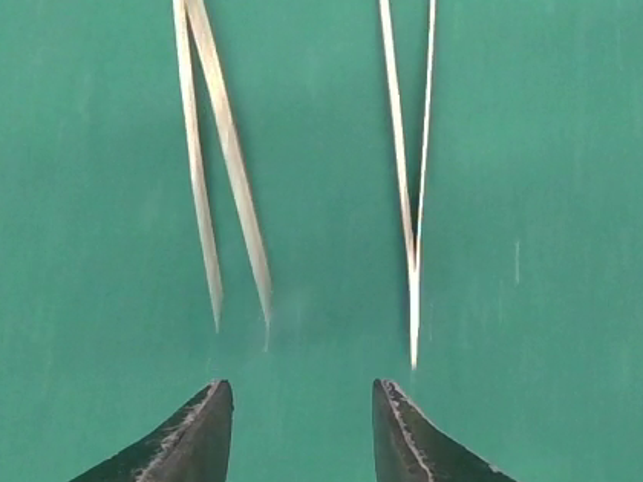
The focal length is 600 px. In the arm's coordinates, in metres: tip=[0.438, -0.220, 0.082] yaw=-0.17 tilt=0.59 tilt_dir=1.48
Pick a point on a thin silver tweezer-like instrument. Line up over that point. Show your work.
Thin silver tweezer-like instrument: at (189, 0)
Where the gripper would land: (318, 315)
Offset right in the image ~ -0.040 m
Offset up in the image ~ 0.101 m
Image right, in the arm's axes = (cos(yaw), sin(yaw)) = (cos(-0.17), sin(-0.17)) = (0.986, -0.169)
Image up, in the arm's axes = (-sin(yaw), cos(yaw)) = (0.169, 0.986)
Move = offset right * image right + offset up * image up = -0.040 * (0.986, -0.169) + 0.101 * (0.169, 0.986) = (-0.022, 0.106) m
Target = tip + move = (0.438, -0.220) + (-0.022, 0.106) = (0.416, -0.114) m
Distance to move = sqrt((-0.022)**2 + 0.106**2) = 0.108 m
Lined up before the move (within 0.02 m)? 0.108 >= 0.02, so no
